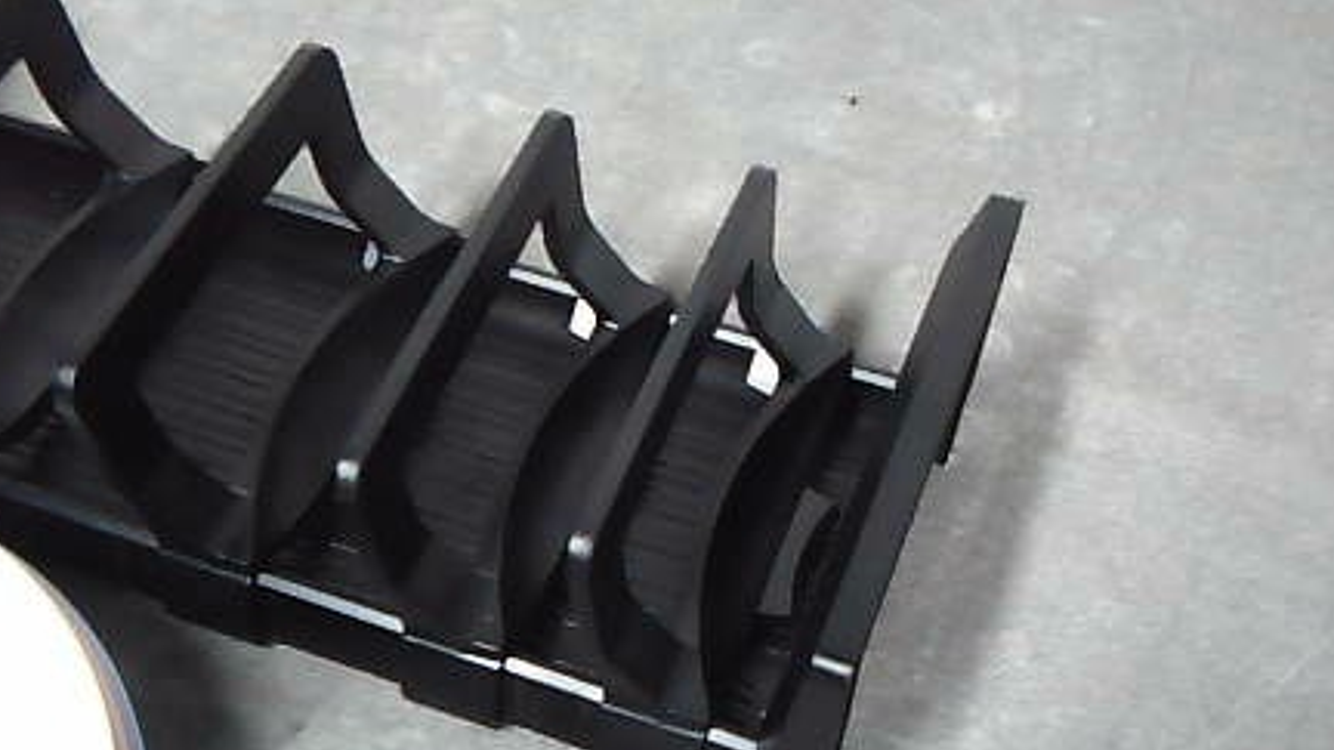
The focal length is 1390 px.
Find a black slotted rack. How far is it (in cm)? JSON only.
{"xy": [603, 516], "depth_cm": 24.7}
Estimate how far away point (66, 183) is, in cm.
37.6
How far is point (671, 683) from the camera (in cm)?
28.5
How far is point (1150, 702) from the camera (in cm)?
31.2
